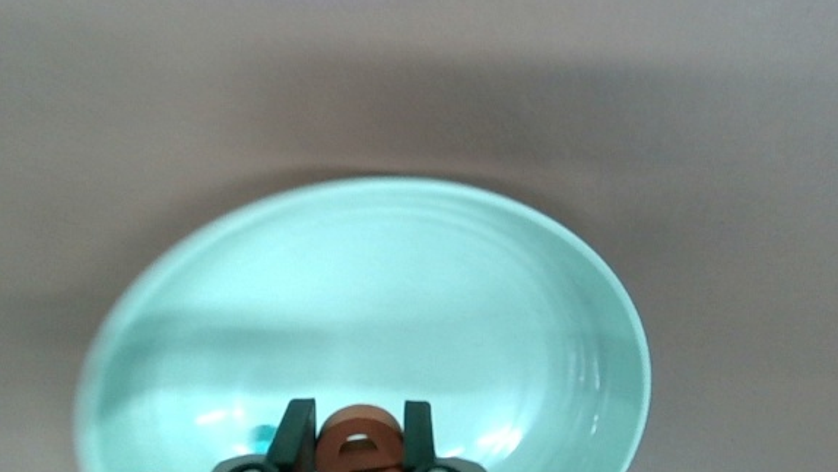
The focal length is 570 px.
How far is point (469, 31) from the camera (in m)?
0.172
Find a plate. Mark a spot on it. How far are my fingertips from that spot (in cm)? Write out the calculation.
Where the fingertips would meet: at (362, 436), depth ≈ 16.4 cm
Plate: at (384, 292), depth ≈ 19.7 cm
Forward = object depth - fingertip depth = 19.7 - 16.4 = 3.3 cm
Right of the fingertips ≈ 0.6 cm
Down from the fingertips ≈ -3.8 cm
Distance = √(forward² + right² + down²) = √(3.3² + 0.6² + (-3.8)²) = 5.1 cm
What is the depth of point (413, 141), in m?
0.183
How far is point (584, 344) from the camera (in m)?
0.210
